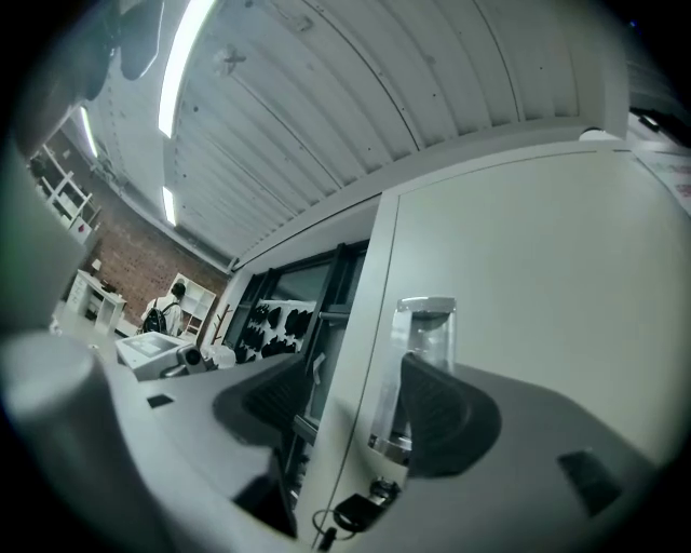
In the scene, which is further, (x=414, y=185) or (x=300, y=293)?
(x=300, y=293)

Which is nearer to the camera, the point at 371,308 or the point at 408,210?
the point at 371,308

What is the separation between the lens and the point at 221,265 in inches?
135.49

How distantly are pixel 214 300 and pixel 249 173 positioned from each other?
3.412 metres

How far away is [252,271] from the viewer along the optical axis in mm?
3231

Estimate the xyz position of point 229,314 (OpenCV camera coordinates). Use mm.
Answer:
(-2456, 791, 2826)

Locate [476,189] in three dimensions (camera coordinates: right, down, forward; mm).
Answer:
(123, -84, 124)

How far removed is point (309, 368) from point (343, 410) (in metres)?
1.153

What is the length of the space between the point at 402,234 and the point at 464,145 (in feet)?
3.560

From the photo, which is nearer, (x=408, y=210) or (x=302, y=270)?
(x=408, y=210)

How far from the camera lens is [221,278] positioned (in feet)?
11.648

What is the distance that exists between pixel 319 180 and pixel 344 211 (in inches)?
16.16

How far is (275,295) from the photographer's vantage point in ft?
7.662

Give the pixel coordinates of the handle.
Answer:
(422, 334)

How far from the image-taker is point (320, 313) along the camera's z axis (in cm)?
123.4

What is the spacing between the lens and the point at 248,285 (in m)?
3.200

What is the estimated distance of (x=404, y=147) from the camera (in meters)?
0.929

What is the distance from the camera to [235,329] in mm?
2515
